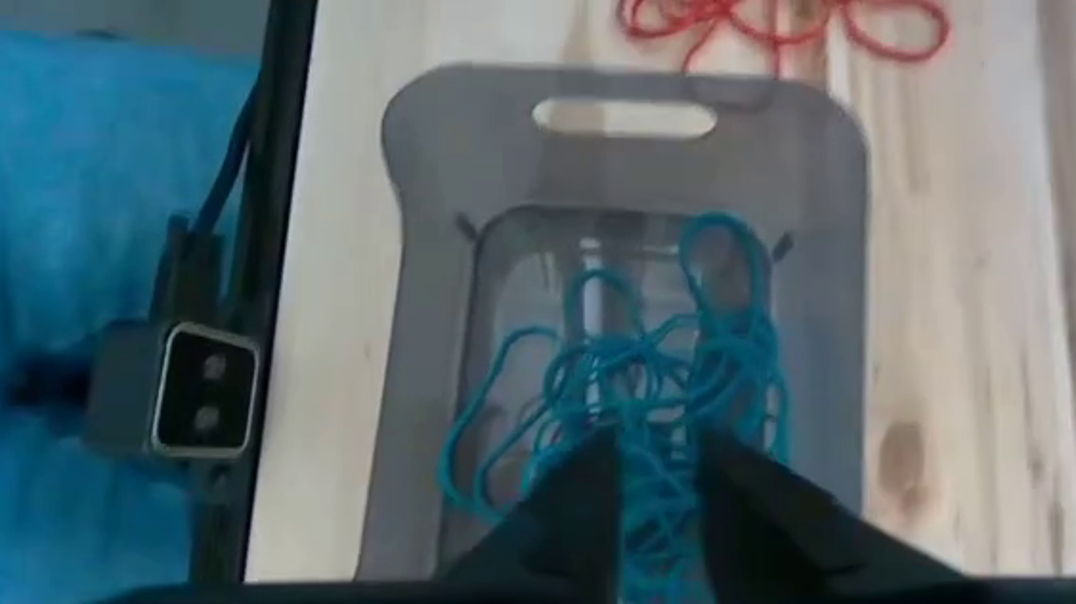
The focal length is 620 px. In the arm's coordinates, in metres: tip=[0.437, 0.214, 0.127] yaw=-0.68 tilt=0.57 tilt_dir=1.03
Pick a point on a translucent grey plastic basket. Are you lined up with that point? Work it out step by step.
Translucent grey plastic basket: at (538, 203)
Spot straight below the gripper: (664, 463)
Gap right in the image ≈ -0.049 m
Gap up in the image ≈ 0.103 m
Image right, in the arm's axes = (cos(yaw), sin(yaw)) = (cos(-0.68), sin(-0.68)) = (0.778, -0.629)
Image up, in the arm's axes = (-sin(yaw), cos(yaw)) = (0.629, 0.778)
Move = gap right × image right + gap up × image up = -0.049 × (0.778, -0.629) + 0.103 × (0.629, 0.778) = (0.027, 0.111) m
New position = tip + move = (0.437, 0.214) + (0.027, 0.111) = (0.464, 0.325) m
Length of the move = √(0.027² + 0.111²) = 0.114 m
Lined up (within 0.02 m)? 0.114 ≥ 0.02, so no
